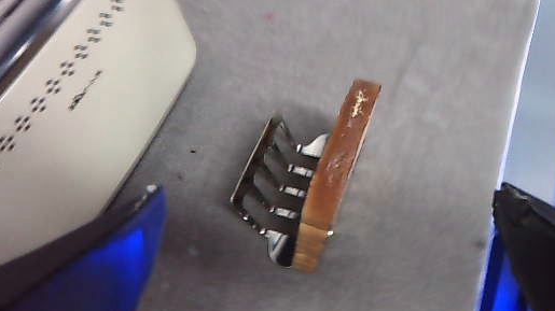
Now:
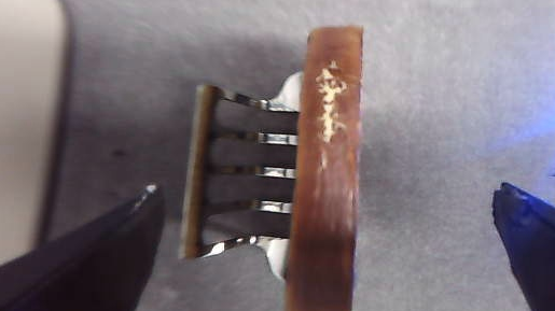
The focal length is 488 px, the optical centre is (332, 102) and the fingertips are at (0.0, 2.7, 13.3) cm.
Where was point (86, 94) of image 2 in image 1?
[187, 109]
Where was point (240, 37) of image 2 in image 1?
[296, 104]
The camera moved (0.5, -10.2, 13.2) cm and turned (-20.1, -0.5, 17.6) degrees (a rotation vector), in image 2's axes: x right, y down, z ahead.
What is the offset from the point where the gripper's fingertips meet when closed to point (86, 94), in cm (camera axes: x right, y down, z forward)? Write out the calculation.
Same point in image 1: (187, 109)
Lens distortion: small
Corrected for the turn = (187, 109) rotated by (20.1, 0.5, -17.6) degrees = (168, -19)
Parallax in y = -19 - 94 = -113 px
Pixels from centre = -19 - 102 = -121 px
Depth = (focal length * move down - pixels from centre * move ahead) / parallax = (488 * (-10.2) - (-121) * 13.2) / (-113) = (-4977.6 - (-1597.2)) / (-113) = -3380.4 / (-113) = 29.9 cm
Right of the camera ~ -14.9 cm
Down from the camera ~ -0.5 cm
From the fingertips = (right, down, depth) - fingertips = (-14.9, -0.5, 29.9) - (0.0, 2.7, 13.3) = (-14.9, -3.2, 16.6) cm
Between the fingers? no
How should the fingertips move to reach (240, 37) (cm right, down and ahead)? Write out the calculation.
Same point in image 1: (296, 104)
Lens distortion: small
Corrected for the turn = (296, 104) rotated by (20.1, 0.5, -17.6) degrees = (273, -60)
Parallax in y = -60 - 37 = -97 px
Pixels from centre = -60 - 102 = -162 px
Depth = (focal length * move down - pixels from centre * move ahead) / parallax = (488 * (-10.2) - (-162) * 13.2) / (-97) = (-4977.6 - (-2138.4)) / (-97) = -2839.2 / (-97) = 29.3 cm
Right of the camera = (x - centre x) * depth / focal length = (240 - 332) * 29.3 / 488 = -5.5 cm
Down from the camera = (y - centre y) * depth / focal length = (37 - 102) * 29.3 / 488 = -3.9 cm
From the fingertips = (right, down, depth) - fingertips = (-5.5, -3.9, 29.3) - (0.0, 2.7, 13.3) = (-5.5, -6.6, 16.0) cm
Between the fingers? no
